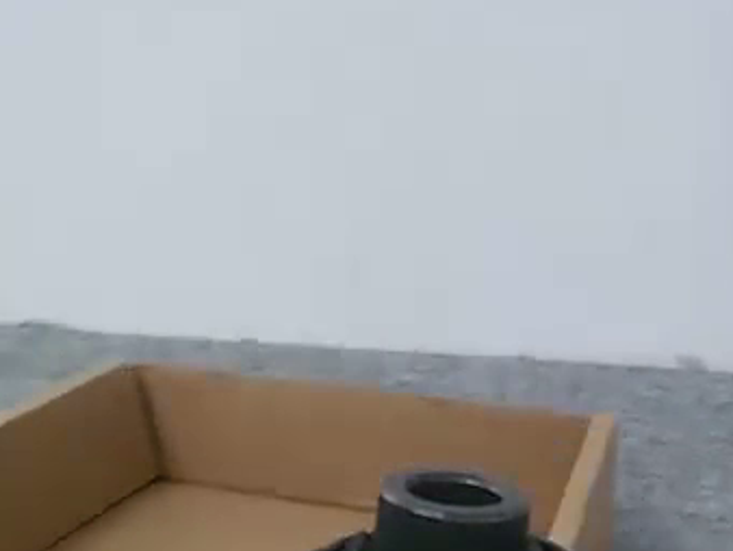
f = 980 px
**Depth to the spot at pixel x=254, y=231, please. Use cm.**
42.2

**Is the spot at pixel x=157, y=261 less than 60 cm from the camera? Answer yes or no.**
Yes

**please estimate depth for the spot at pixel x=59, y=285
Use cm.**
46.0

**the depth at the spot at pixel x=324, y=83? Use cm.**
39.5

